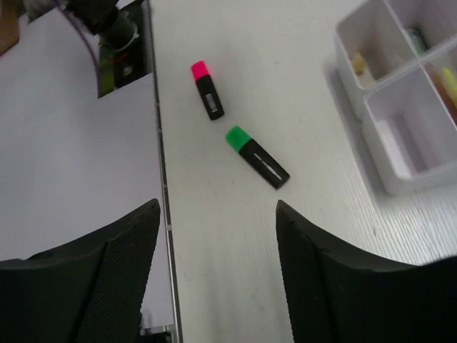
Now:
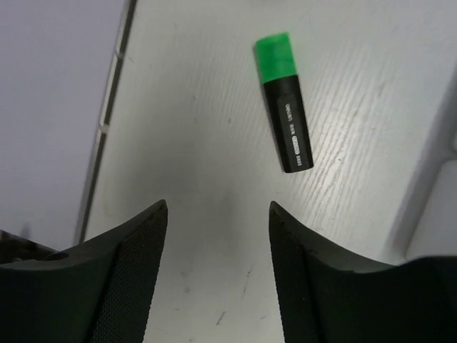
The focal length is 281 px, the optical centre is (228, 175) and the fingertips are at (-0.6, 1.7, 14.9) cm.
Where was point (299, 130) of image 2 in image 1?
[269, 161]
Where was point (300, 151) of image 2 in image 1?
[276, 171]
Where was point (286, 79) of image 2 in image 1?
[248, 142]
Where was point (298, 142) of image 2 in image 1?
[272, 168]
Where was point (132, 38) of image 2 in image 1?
[167, 172]
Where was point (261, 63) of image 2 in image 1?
[233, 143]
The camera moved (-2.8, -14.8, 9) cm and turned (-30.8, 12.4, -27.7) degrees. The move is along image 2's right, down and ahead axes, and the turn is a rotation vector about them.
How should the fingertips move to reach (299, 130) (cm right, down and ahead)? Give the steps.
Same point in image 1: (269, 161)
Lens distortion: small
Corrected for the turn = (269, 161) rotated by (30.8, -12.4, 27.7) degrees = (253, 6)
Shift in y = 6 - 130 = -124 px
Pixels from centre = 6 - 175 = -169 px
Depth = (focal length * move down - pixels from centre * move ahead) / shift = (281 * (-14.8) - (-169) * 9) / (-124) = (-4158.8 - (-1521)) / (-124) = -2637.8 / (-124) = 21.3 cm
Right of the camera = (x - centre x) * depth / focal length = (299 - 228) * 21.3 / 281 = 5.4 cm
Down from the camera = (y - centre y) * depth / focal length = (130 - 175) * 21.3 / 281 = -3.4 cm
Offset = (right, down, depth) - fingertips = (5.4, -3.4, 21.3) - (-0.6, 1.7, 14.9) = (6.0, -5.1, 6.4) cm
Between the fingers? no
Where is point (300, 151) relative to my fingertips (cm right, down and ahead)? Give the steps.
Same point in image 1: (276, 171)
Lens distortion: small
Corrected for the turn = (276, 171) rotated by (30.8, -12.4, 27.7) degrees = (254, 22)
Shift in y = 22 - 151 = -129 px
Pixels from centre = 22 - 175 = -153 px
Depth = (focal length * move down - pixels from centre * move ahead) / shift = (281 * (-14.8) - (-153) * 9) / (-129) = (-4158.8 - (-1377)) / (-129) = -2781.8 / (-129) = 21.6 cm
Right of the camera = (x - centre x) * depth / focal length = (300 - 228) * 21.6 / 281 = 5.5 cm
Down from the camera = (y - centre y) * depth / focal length = (151 - 175) * 21.6 / 281 = -1.8 cm
Offset = (right, down, depth) - fingertips = (5.5, -1.8, 21.6) - (-0.6, 1.7, 14.9) = (6.1, -3.5, 6.7) cm
Between the fingers? no
